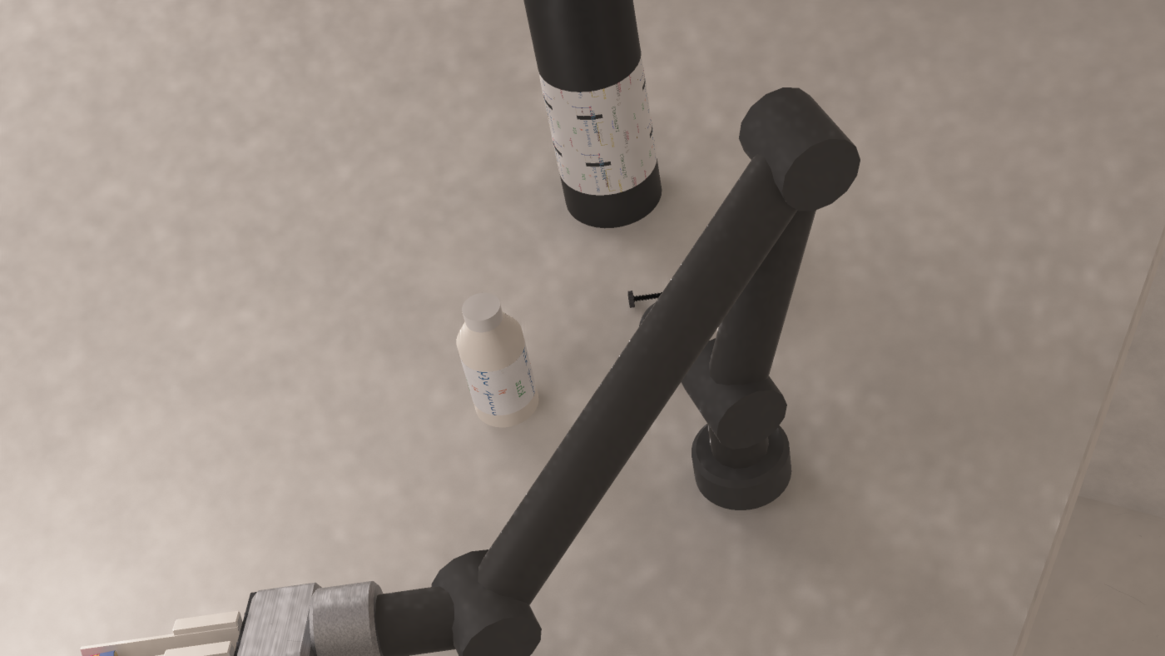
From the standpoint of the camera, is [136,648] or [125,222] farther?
[125,222]

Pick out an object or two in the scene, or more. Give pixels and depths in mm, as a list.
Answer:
- bottle [496, 363]: 1348 mm

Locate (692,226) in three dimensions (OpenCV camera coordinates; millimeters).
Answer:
(97, -90, 1531)

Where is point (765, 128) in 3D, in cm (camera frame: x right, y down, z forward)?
(11.7, -12.8, 111.9)

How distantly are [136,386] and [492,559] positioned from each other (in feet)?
1.60

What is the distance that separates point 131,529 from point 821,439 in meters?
0.55

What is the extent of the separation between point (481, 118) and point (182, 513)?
1.653 feet

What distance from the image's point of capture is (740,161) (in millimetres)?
1580

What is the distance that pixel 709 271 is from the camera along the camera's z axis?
1.12 metres

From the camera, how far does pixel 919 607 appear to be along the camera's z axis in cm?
123.0

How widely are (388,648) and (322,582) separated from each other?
18.8cm

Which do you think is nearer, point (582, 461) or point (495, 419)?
point (582, 461)

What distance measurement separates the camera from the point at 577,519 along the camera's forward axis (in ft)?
3.74

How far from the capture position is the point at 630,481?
134.5 cm

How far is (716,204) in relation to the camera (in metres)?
1.55

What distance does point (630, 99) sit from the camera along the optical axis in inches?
57.30

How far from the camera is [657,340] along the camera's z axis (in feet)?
3.69

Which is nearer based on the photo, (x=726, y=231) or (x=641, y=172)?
(x=726, y=231)
